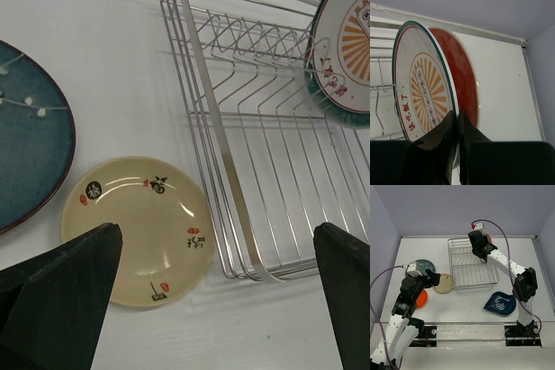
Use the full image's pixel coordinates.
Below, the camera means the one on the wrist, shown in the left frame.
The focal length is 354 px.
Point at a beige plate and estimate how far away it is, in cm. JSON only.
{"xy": [139, 230], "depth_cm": 35.4}
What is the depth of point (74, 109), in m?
0.37
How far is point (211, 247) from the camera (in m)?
0.38
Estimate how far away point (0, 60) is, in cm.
33.0
